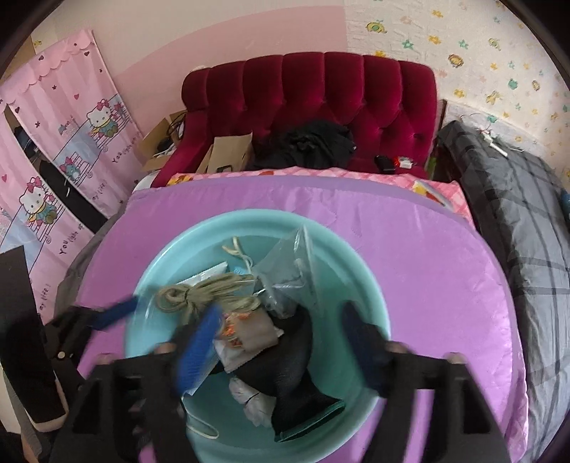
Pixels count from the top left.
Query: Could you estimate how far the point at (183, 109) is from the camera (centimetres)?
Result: about 107 centimetres
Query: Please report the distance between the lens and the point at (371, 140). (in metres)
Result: about 0.86 metres
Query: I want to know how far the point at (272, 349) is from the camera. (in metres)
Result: about 0.19 metres
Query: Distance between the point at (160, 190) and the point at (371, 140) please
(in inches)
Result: about 35 inches
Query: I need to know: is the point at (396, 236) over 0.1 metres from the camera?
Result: yes
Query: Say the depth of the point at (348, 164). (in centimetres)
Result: about 90 centimetres
